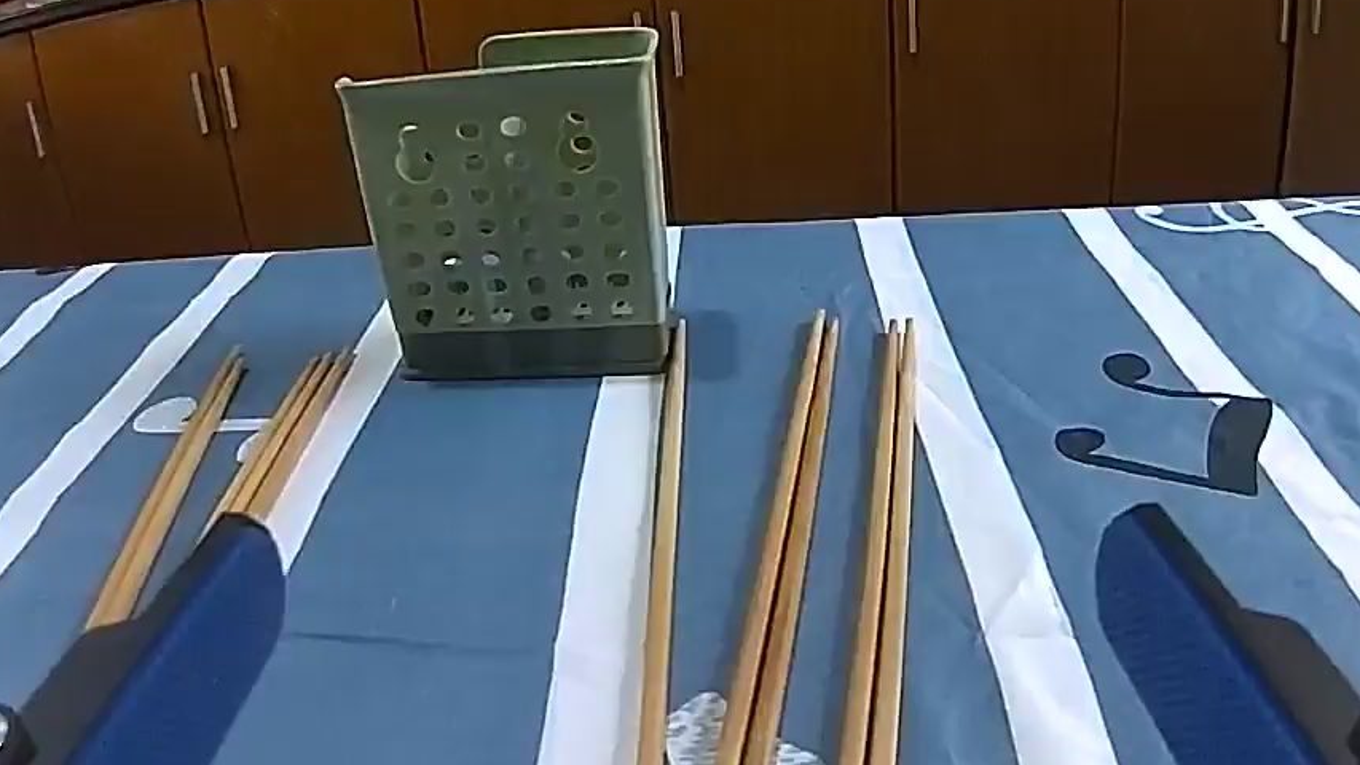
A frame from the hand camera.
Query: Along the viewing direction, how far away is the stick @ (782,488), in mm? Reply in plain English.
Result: The stick @ (782,488) is at a depth of 343 mm.
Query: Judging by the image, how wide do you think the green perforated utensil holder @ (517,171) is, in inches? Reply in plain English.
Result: The green perforated utensil holder @ (517,171) measures 5.1 in across.
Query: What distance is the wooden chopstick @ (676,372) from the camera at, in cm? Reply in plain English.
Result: The distance from the camera to the wooden chopstick @ (676,372) is 42.2 cm.
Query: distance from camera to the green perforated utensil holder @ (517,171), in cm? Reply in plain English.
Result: In this image, the depth of the green perforated utensil holder @ (517,171) is roughly 39.9 cm.
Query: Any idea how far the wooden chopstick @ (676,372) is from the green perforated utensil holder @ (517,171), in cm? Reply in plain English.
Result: The 3D distance between the wooden chopstick @ (676,372) and the green perforated utensil holder @ (517,171) comes to 11.0 cm.
